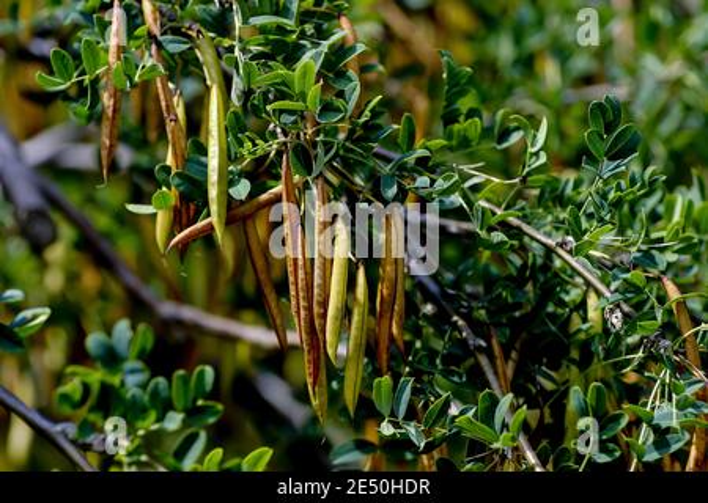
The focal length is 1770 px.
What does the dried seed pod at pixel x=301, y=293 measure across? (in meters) 0.003
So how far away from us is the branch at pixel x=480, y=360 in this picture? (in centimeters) 34.8
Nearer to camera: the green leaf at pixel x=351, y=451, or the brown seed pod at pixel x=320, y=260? brown seed pod
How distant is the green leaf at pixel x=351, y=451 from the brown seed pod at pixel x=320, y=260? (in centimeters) 6.6
